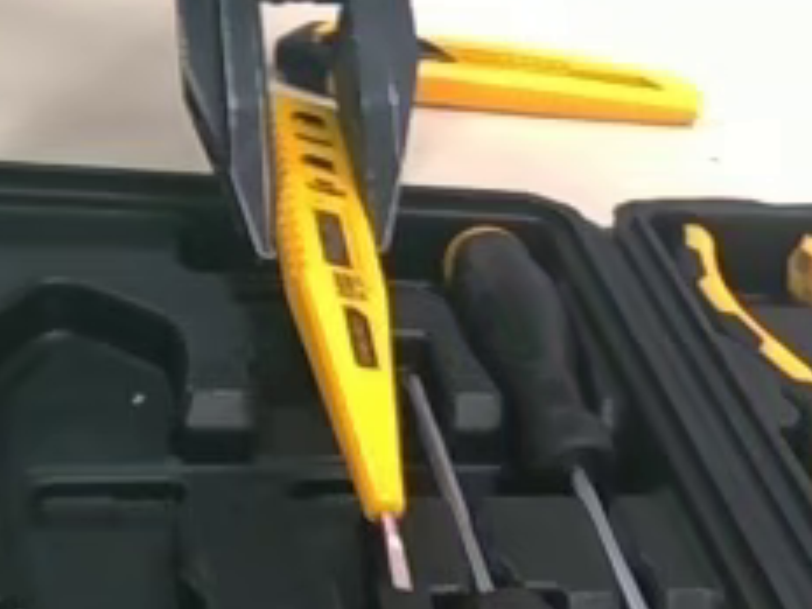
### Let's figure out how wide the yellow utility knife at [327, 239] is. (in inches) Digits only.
0.7

